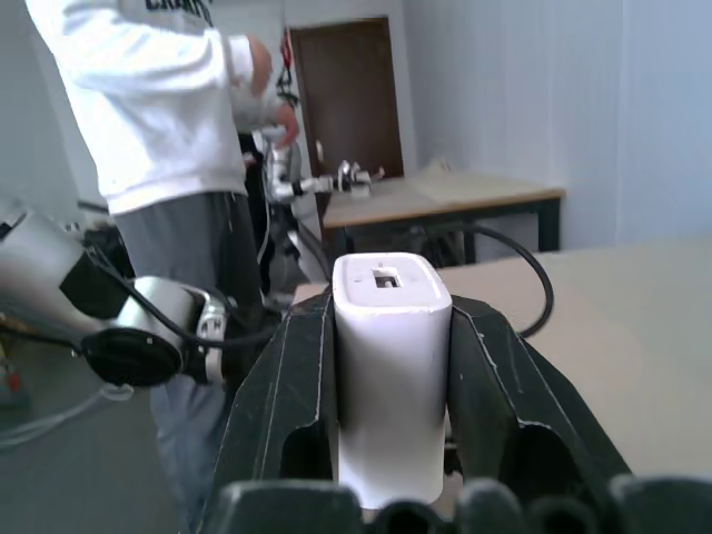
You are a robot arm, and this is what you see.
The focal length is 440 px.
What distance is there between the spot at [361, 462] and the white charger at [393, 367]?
About 2.5 cm
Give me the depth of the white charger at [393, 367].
About 8.3 cm
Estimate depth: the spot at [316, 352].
About 6.9 cm
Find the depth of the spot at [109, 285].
About 31.6 cm
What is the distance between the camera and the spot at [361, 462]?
About 9.3 cm
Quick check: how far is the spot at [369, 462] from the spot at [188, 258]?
About 91.7 cm
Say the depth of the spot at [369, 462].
About 9.3 cm
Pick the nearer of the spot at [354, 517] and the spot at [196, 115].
The spot at [354, 517]
